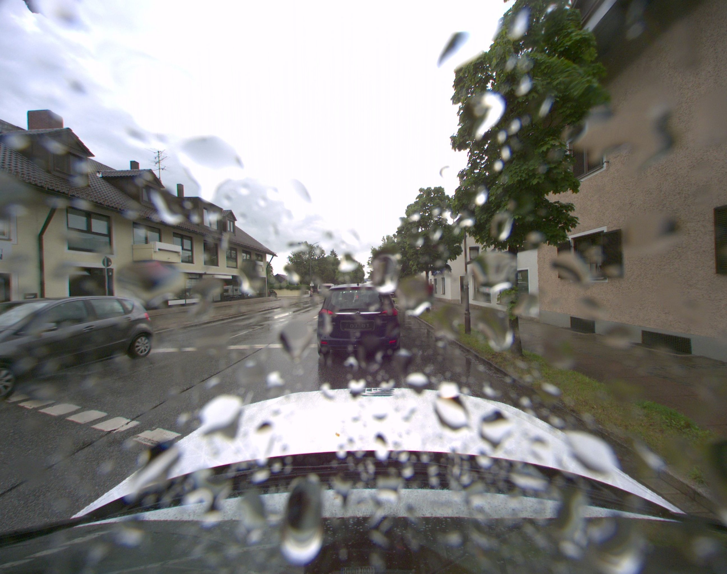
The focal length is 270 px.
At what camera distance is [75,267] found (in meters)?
13.5

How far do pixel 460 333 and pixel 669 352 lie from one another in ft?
13.5

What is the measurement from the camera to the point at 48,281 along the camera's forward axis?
12426 mm

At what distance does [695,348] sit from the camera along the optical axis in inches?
201

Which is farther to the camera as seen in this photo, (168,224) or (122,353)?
(168,224)

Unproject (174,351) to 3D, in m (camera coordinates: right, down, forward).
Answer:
(-5.35, 1.79, 7.49)

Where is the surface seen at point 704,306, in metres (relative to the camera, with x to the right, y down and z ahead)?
(6.10, 0.38, 4.94)

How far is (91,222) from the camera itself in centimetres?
1454

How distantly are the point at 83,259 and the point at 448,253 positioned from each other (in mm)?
18623

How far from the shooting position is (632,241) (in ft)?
20.7

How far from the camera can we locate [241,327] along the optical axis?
38.5 feet

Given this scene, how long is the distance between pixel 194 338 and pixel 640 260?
40.0ft

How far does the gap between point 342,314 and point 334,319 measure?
0.18m

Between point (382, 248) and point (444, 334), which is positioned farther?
point (382, 248)

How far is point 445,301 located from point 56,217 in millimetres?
25135

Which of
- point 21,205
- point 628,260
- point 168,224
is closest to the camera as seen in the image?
point 628,260

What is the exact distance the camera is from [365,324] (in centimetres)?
539

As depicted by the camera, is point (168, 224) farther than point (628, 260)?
Yes

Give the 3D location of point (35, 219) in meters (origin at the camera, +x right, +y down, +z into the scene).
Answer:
(-14.75, -2.90, 12.03)

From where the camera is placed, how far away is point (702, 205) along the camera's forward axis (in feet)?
16.1

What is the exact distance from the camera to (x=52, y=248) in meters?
12.6

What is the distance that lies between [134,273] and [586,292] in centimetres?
2211

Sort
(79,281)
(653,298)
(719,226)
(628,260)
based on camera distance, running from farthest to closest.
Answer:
(79,281), (628,260), (653,298), (719,226)
